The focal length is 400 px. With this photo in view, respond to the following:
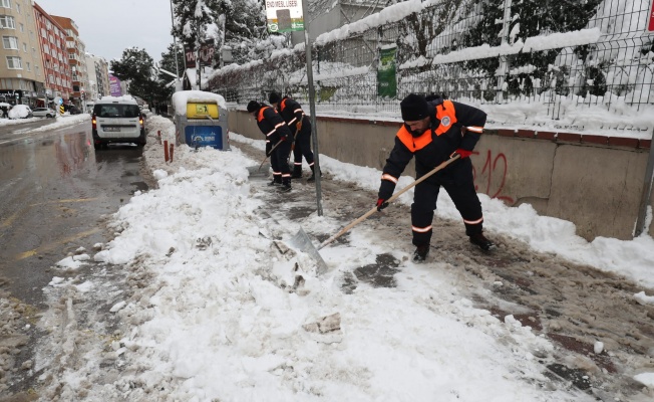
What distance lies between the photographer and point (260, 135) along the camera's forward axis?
48.2 feet

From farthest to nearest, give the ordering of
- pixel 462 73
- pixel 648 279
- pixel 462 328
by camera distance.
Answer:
pixel 462 73 → pixel 648 279 → pixel 462 328

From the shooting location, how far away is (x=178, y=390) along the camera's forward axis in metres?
2.26

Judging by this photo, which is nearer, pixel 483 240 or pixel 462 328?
pixel 462 328

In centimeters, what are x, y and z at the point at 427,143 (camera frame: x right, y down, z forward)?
(94, -54, 373)

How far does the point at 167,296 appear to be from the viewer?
3.21 m

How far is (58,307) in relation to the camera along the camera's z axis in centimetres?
332

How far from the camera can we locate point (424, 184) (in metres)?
3.97

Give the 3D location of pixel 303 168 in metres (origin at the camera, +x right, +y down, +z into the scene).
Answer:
(-0.56, -0.77, 9.44)

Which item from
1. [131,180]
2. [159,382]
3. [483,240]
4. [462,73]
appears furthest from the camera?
[131,180]

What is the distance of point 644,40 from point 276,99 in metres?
5.64

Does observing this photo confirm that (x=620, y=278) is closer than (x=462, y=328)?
No

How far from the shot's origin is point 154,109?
161ft

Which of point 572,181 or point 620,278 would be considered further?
point 572,181

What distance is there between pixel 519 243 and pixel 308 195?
3.63 metres

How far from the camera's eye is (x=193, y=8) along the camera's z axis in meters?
27.7

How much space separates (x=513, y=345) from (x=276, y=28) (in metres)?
4.01

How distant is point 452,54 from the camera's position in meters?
6.11

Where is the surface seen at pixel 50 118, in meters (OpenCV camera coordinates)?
(-29.89, -8.95, 43.28)

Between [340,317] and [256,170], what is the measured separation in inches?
239

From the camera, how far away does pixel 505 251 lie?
4172 millimetres

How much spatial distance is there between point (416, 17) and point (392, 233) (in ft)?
13.3

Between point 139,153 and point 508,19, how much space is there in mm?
11826
